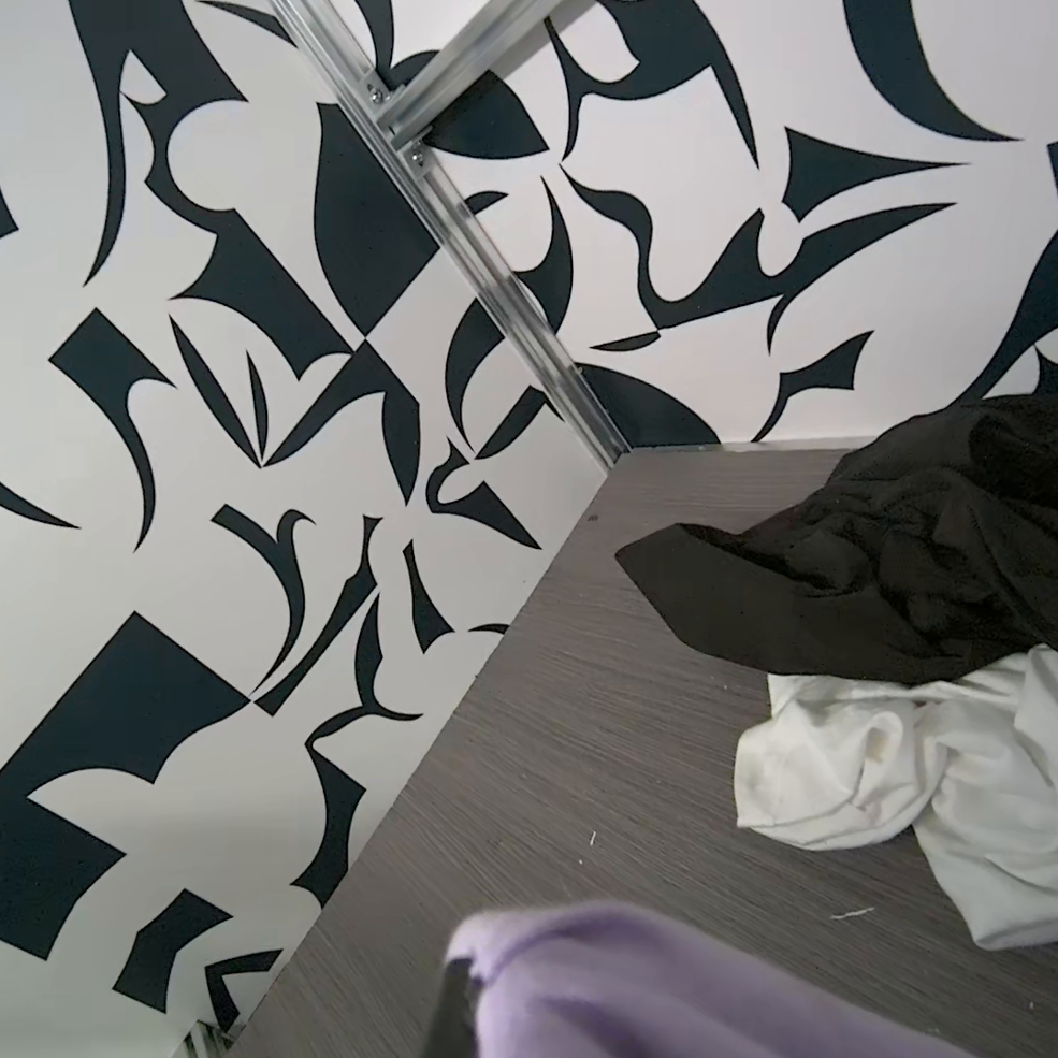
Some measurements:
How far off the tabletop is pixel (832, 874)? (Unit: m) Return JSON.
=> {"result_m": 0.000}
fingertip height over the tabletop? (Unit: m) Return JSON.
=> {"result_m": 0.340}
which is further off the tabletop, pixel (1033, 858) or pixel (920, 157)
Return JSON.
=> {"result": "pixel (920, 157)"}
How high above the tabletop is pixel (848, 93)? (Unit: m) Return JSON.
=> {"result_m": 0.241}
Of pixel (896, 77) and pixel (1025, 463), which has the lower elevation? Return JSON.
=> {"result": "pixel (1025, 463)"}
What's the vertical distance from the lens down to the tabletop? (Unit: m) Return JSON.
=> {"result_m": 0.416}
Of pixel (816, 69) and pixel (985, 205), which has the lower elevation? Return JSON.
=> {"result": "pixel (985, 205)"}
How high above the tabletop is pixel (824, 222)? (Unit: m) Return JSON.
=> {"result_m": 0.168}
